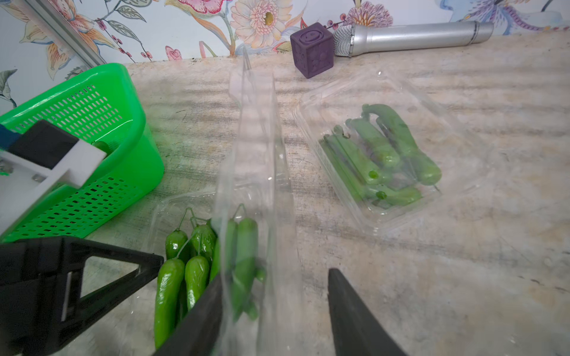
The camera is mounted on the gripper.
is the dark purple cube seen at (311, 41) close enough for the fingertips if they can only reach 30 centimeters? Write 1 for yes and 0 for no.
0
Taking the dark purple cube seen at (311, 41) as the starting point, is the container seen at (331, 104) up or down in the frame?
down
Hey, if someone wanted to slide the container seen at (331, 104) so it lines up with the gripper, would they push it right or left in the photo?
left
